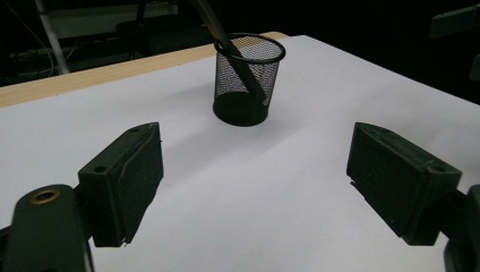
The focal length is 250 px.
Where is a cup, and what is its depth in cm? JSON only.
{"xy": [242, 100], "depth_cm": 31.6}
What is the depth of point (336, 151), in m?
0.327
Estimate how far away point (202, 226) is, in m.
0.227
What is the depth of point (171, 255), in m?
0.204
